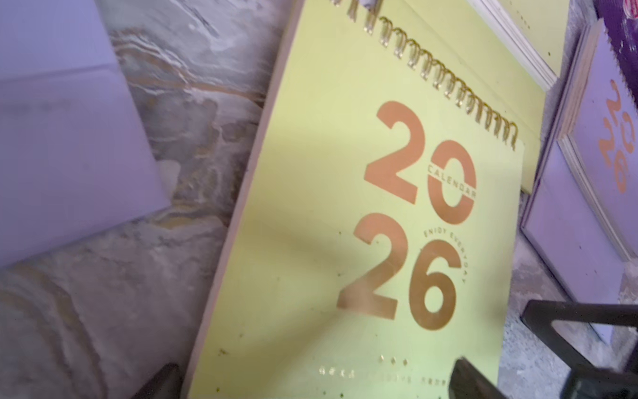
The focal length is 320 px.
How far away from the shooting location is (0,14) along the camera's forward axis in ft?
0.255

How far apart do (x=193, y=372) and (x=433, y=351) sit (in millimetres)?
98

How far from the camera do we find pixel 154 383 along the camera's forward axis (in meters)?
0.084

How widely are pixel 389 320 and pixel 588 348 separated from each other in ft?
0.763

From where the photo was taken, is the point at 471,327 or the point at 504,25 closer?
the point at 471,327

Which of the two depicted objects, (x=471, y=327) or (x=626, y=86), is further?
(x=626, y=86)

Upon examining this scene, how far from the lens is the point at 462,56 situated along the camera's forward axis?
0.179 metres

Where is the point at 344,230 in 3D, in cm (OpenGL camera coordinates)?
(0.9, -1.0, -11.3)

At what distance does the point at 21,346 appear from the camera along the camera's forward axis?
8.0 centimetres

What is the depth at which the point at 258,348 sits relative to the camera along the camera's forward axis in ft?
0.316

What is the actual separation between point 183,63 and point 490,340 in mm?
178

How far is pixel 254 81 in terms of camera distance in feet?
0.388

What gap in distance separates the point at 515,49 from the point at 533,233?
0.366 ft

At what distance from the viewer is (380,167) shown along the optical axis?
123 millimetres

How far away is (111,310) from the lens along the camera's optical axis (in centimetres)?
9.1

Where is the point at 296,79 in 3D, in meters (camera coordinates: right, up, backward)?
(-0.007, 0.037, -0.106)

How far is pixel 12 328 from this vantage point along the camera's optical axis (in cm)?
8.0

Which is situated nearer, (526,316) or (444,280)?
(444,280)

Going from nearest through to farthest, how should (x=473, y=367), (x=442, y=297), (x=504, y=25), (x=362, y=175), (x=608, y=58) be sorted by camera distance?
(x=473, y=367) < (x=362, y=175) < (x=442, y=297) < (x=504, y=25) < (x=608, y=58)

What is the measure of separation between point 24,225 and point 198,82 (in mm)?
61

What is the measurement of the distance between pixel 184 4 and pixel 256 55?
0.028m

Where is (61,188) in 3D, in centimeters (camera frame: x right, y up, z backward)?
(-6.8, 0.3, -8.3)

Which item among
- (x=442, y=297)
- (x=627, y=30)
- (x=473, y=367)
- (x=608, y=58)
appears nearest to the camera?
(x=473, y=367)
